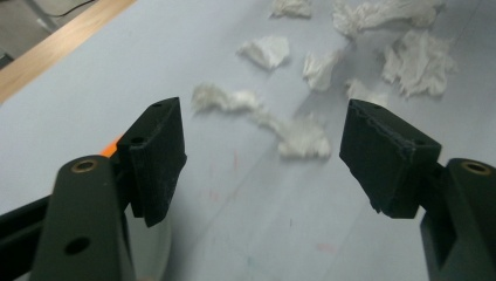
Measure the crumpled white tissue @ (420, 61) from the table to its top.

3.2 centimeters

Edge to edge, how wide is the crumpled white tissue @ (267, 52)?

4.5 centimeters

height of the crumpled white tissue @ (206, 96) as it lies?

1.9 centimeters

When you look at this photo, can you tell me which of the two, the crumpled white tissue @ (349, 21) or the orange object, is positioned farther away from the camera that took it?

The crumpled white tissue

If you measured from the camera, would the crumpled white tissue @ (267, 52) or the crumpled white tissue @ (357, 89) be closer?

The crumpled white tissue @ (357, 89)

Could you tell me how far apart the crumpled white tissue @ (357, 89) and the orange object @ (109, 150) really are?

25.1 centimeters

